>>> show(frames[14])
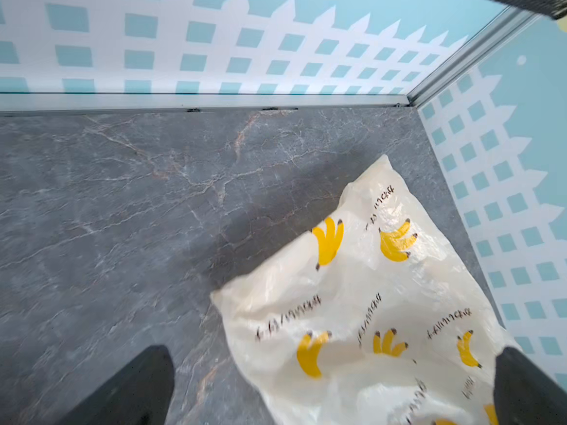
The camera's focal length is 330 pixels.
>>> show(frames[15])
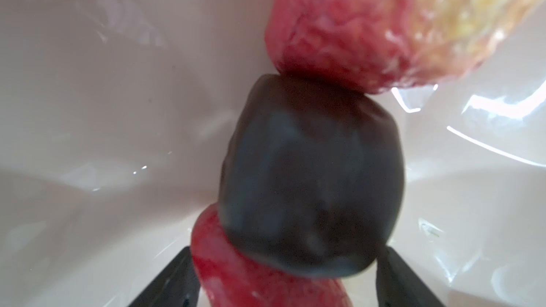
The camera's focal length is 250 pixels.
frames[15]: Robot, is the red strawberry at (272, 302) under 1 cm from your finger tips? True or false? False.
